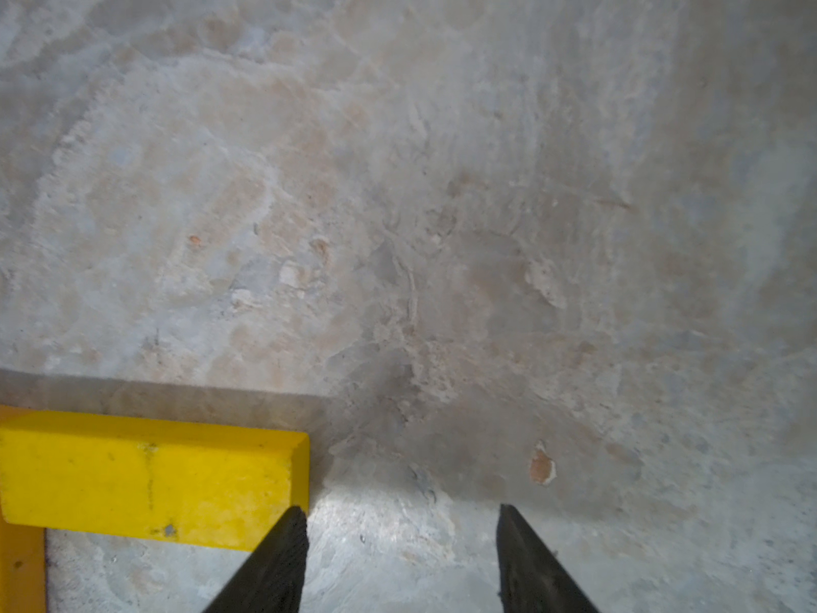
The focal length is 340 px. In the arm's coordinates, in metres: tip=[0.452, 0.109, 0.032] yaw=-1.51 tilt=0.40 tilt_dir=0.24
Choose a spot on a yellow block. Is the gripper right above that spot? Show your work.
Yellow block: pixel (177, 481)
Spot straight below the gripper: (401, 489)
Gap right in the picture ≈ -0.065 m
Gap up in the picture ≈ 0.007 m
Picture right, in the arm's axes = (cos(yaw), sin(yaw)) = (cos(-1.51), sin(-1.51)) = (0.061, -0.998)
Picture up, in the arm's axes = (-sin(yaw), cos(yaw)) = (0.998, 0.061)
Move = gap right * picture right + gap up * picture up = -0.065 * (0.061, -0.998) + 0.007 * (0.998, 0.061) = (0.003, 0.065) m
Target = tip + move = (0.452, 0.109) + (0.003, 0.065) = (0.455, 0.174) m
Distance to move = sqrt(0.003^2 + 0.065^2) = 0.065 m
Lined up (within 0.02 m)? 0.065 >= 0.02, so no
